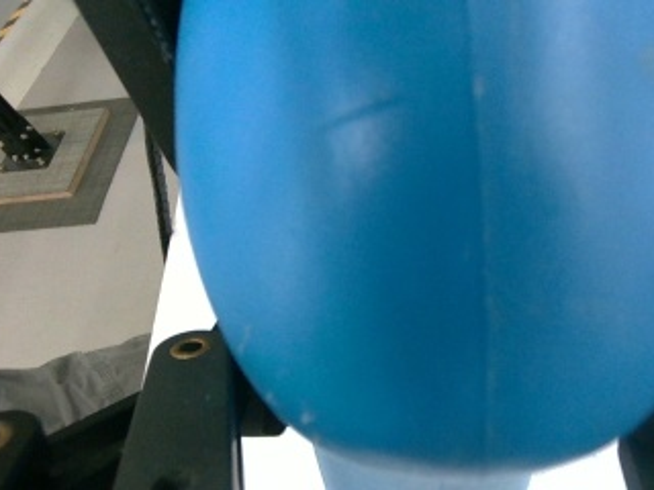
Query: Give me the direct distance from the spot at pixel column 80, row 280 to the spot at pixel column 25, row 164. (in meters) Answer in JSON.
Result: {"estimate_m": 0.56}
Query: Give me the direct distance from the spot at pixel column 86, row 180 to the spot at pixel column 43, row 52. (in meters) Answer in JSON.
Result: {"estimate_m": 0.93}
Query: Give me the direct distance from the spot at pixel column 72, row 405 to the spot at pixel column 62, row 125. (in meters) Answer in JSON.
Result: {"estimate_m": 1.50}
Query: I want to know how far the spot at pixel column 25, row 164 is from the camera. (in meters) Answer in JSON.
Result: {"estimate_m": 1.54}
